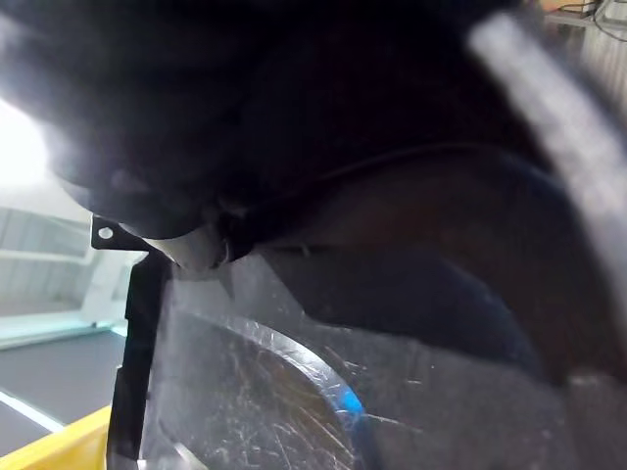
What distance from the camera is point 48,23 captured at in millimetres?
36

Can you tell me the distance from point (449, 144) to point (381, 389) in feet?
0.188

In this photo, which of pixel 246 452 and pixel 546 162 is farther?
pixel 246 452

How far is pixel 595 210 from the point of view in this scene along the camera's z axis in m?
0.049

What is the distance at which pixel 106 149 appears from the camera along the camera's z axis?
47 millimetres

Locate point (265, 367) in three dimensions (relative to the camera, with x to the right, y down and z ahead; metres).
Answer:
(-0.013, 0.038, 0.093)

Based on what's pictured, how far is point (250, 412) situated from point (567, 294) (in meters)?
0.090

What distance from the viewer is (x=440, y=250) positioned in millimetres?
63

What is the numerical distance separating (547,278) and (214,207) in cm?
6.7

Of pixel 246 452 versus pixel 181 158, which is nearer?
pixel 181 158

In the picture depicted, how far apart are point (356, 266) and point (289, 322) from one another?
0.029m

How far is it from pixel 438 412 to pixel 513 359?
0.065 feet

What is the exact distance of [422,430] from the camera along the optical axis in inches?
2.53

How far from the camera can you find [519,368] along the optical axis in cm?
5.3

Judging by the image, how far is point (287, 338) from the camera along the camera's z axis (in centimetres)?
8.8

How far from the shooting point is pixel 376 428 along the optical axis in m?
0.071

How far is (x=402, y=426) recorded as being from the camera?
0.068m

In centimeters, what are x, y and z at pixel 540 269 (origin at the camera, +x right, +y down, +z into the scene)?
(4.1, 0.4, 5.2)

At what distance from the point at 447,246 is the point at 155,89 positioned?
60mm

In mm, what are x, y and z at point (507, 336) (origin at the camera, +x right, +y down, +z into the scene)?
(37, 17, 54)

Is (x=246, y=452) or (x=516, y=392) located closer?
(x=516, y=392)
